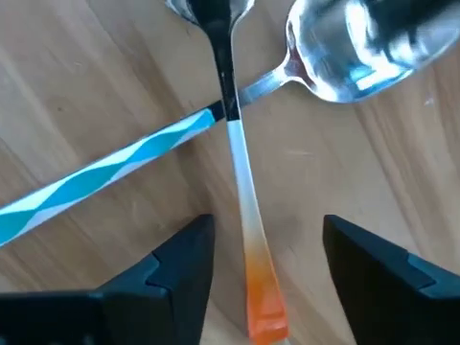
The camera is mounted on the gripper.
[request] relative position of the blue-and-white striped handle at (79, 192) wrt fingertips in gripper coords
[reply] left: 58 mm, up: 20 mm, back: 16 mm
